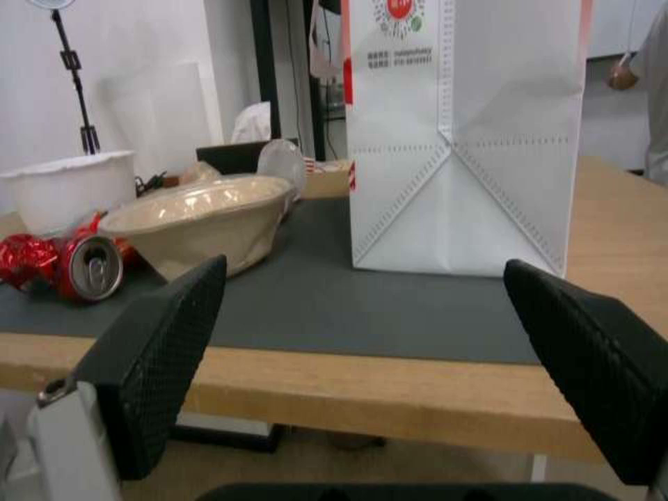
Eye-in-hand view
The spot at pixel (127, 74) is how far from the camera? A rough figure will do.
About 90 cm from the camera.
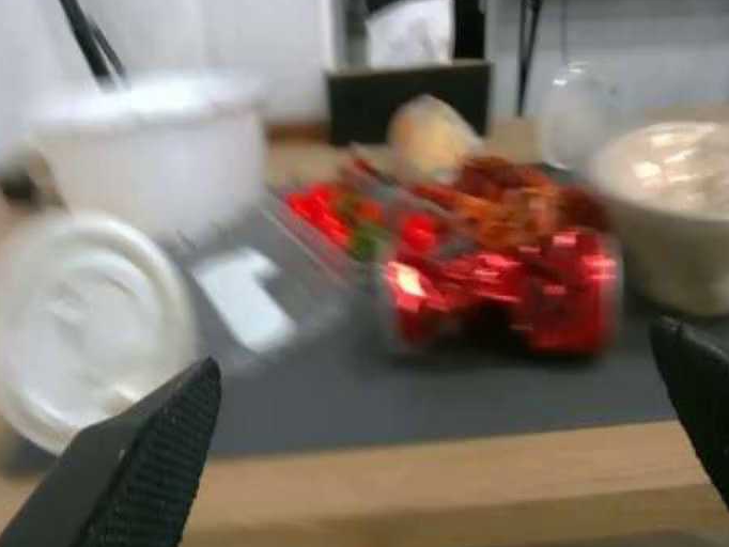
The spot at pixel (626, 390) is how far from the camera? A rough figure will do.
About 26 cm from the camera.
